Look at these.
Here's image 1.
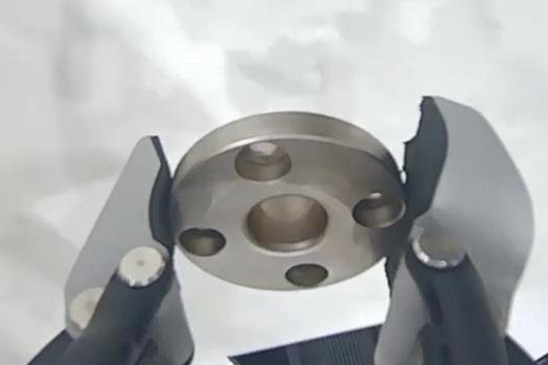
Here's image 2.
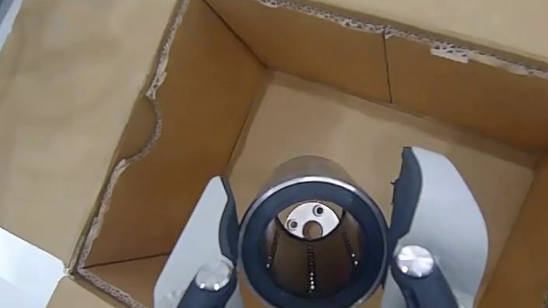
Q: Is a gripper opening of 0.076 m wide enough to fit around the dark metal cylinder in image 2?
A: Yes
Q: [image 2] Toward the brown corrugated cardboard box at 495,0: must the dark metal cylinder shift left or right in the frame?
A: Right
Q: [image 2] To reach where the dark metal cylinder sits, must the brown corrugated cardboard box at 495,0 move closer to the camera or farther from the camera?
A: Closer
